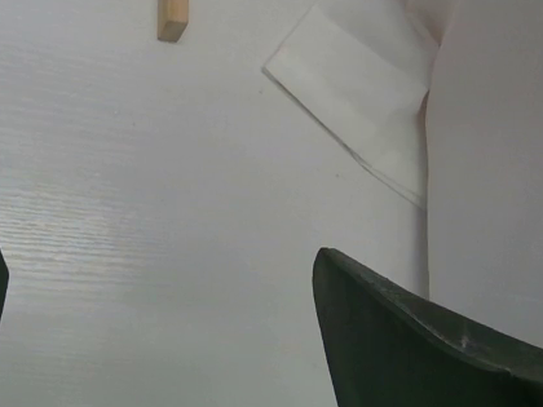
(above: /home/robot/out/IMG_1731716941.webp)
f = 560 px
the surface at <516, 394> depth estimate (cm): 6
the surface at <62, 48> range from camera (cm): 29
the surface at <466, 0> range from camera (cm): 30
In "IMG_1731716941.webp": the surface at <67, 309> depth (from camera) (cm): 27
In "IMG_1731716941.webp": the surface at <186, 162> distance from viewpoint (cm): 31
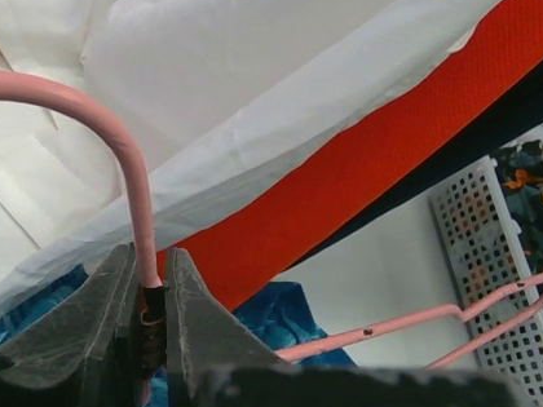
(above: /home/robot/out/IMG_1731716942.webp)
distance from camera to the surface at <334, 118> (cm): 20
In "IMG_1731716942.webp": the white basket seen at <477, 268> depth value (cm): 60
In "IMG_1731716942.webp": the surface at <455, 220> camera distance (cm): 64
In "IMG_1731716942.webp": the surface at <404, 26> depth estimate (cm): 18
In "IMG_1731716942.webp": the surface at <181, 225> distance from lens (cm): 27
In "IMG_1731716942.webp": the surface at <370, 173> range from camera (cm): 28
